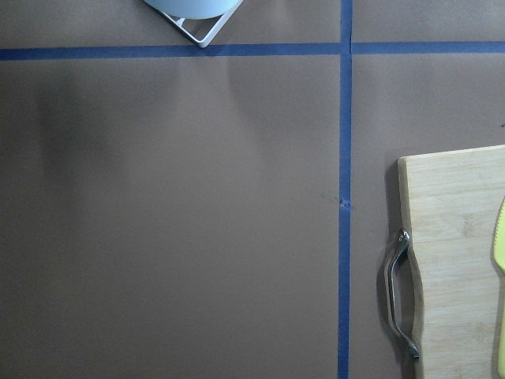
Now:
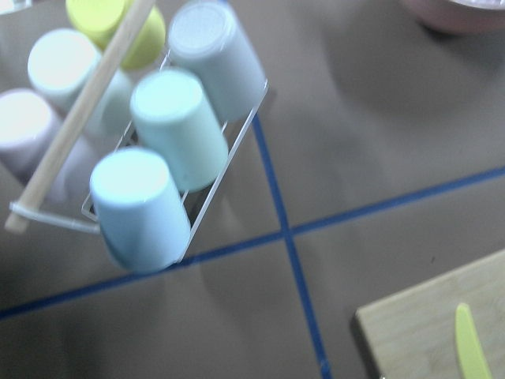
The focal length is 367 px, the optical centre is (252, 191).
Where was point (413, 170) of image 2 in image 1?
out of view
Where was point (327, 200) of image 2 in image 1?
[408, 19]
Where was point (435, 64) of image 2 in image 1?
out of view
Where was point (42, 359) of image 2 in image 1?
[9, 122]
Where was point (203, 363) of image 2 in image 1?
[208, 172]
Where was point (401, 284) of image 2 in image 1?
[458, 141]
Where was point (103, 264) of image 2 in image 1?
[104, 24]
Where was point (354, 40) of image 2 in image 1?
out of view
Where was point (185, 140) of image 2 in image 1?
out of view
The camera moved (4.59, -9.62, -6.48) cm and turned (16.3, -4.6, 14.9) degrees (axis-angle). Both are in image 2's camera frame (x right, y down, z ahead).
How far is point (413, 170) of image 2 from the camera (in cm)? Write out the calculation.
In image 1: out of view, so can't triangulate
Estimated depth ≈ 39.5 cm
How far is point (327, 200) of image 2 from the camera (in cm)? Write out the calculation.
In image 1: (408, 19)
Lens distortion: small
With the camera's turn undone = (408, 19) rotated by (-16.3, 4.6, -14.9) degrees = (392, 95)
Parallax in y = 95 - 200 = -105 px
Pixels from centre = 95 - 191 = -96 px
Depth = (focal length × move down - pixels from centre × move ahead) / parallax = (367 × (-9.62) - (-96) × (-6.48)) / (-105) = (-3530.54 - 622.08) / (-105) = -4152.62 / (-105) = 39.5 cm
